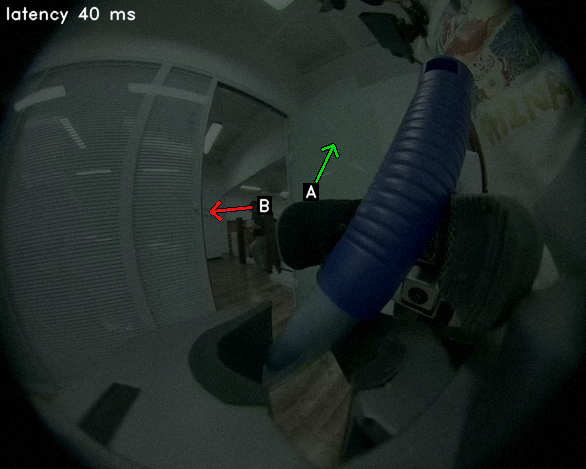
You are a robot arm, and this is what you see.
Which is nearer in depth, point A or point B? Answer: point A
